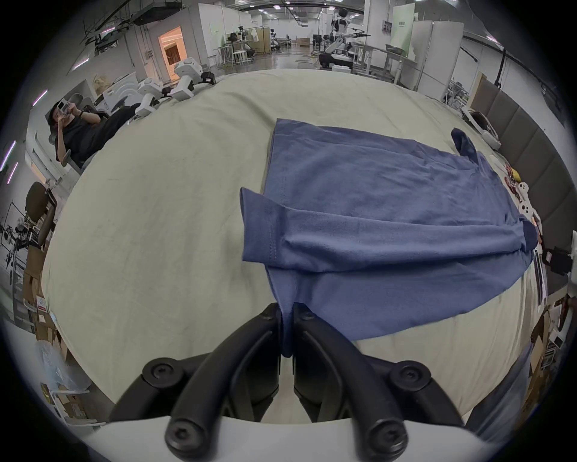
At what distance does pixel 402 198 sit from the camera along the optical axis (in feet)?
0.580

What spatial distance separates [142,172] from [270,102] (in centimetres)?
30.7

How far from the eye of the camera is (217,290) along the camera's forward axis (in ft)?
0.448

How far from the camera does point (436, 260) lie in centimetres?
13.2

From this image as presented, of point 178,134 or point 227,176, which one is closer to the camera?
point 227,176

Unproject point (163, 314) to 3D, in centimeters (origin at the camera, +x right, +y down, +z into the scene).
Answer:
(-12.0, 8.0, 12.3)

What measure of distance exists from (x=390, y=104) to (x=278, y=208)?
0.503 m

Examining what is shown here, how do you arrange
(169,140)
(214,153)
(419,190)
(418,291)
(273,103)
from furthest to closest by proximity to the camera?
(273,103)
(169,140)
(214,153)
(419,190)
(418,291)

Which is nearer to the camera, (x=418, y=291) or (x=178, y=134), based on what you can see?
(x=418, y=291)

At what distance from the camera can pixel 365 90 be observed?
1.297 ft

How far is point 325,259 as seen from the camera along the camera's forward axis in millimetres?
134

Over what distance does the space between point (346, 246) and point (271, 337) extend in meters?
0.091

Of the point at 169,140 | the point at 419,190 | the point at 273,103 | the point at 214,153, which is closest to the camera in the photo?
the point at 419,190

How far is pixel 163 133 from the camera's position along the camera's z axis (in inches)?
11.59

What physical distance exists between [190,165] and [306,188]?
177 mm

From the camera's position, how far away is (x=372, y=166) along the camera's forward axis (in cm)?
20.2

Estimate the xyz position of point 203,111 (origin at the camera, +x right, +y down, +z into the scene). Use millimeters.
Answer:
(-216, -304, 326)

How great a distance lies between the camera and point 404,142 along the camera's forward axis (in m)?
0.234

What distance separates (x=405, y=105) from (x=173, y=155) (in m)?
0.658

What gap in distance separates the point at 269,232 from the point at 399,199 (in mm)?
159

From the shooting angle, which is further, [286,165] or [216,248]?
[286,165]

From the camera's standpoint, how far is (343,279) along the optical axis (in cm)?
13.5

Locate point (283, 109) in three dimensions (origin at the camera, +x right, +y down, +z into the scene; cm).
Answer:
(-1.1, -25.0, 29.2)
